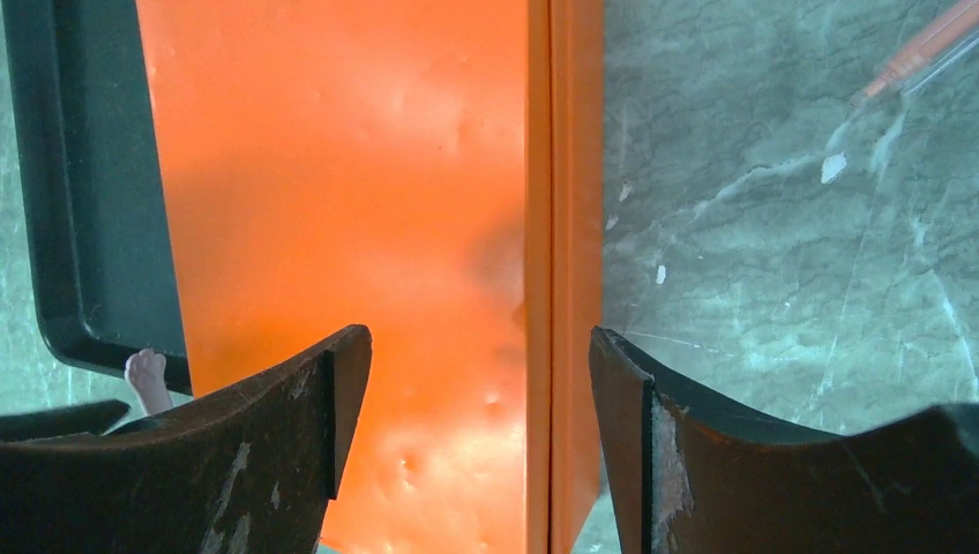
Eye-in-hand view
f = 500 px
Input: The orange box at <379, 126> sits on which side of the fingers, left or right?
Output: Left
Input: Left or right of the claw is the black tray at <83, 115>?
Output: Left
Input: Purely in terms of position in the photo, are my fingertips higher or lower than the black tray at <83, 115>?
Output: Lower
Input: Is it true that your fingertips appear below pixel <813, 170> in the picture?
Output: Yes
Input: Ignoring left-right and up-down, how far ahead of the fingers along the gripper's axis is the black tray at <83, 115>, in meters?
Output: 0.263 m
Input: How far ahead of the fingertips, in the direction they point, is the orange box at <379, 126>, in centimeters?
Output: 8.4 cm
